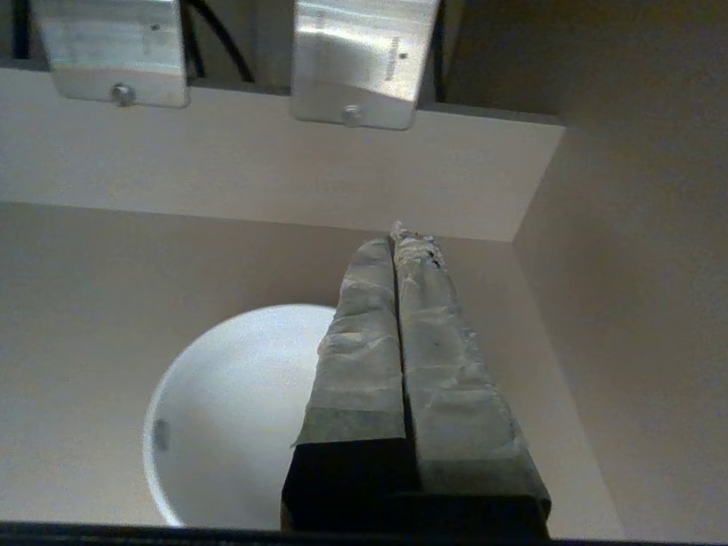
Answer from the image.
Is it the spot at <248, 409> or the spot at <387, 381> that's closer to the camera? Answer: spot at <387, 381>
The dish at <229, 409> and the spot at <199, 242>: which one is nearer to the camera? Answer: dish at <229, 409>
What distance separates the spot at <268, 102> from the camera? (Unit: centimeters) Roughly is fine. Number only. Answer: 31
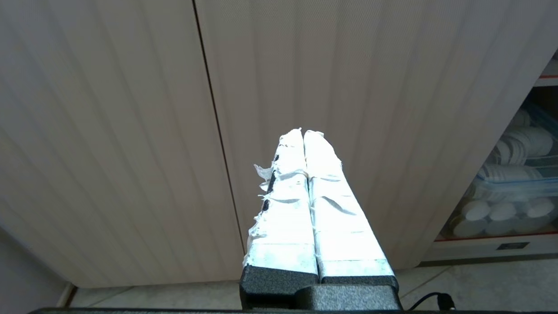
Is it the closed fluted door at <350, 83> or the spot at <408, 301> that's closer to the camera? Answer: closed fluted door at <350, 83>
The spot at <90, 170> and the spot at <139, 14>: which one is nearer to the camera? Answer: spot at <139, 14>
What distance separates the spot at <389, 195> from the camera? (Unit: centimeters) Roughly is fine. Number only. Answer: 53
